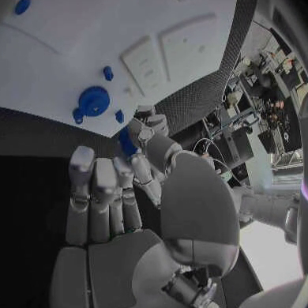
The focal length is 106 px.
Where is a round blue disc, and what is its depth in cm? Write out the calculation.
Pixel: (94, 102)
Opposite edges: (94, 86), (94, 116)
Span in the image = 116 - 86 = 30 px
True span ~ 4.7 cm
Depth = focal length * true span / span in the image = 106 * 4.7 / 30 = 16.6 cm
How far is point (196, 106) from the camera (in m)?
0.380
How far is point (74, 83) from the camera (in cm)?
13.0
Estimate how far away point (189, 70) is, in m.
0.194
